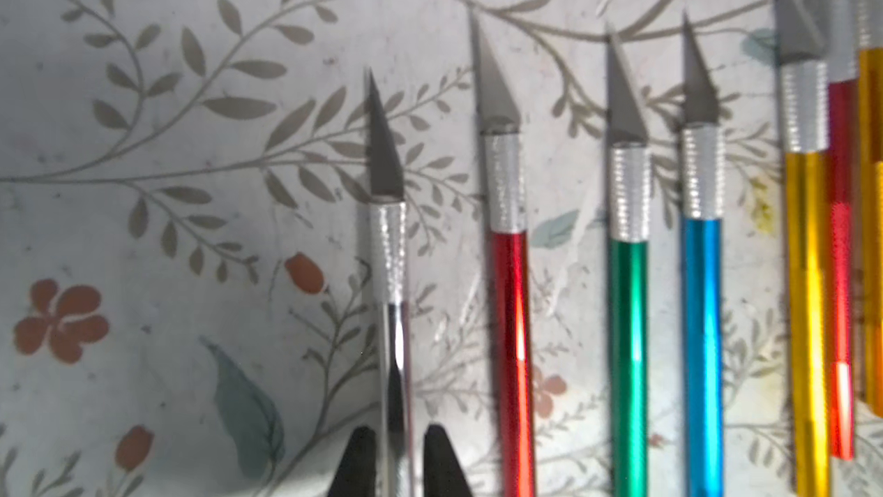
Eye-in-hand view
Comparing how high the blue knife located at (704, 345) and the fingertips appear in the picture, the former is higher.
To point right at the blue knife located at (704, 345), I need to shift 75 millimeters to the right and 4 millimeters up.
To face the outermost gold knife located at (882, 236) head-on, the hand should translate 124 millimeters to the right and 23 millimeters up.
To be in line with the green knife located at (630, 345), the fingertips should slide 55 millimeters to the right.
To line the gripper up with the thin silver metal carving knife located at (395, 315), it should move 0 millimeters to the right and 17 millimeters up.
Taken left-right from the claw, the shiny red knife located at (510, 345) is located 26 millimeters to the right.
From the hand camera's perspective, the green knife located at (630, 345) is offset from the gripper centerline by 8 millimeters up.
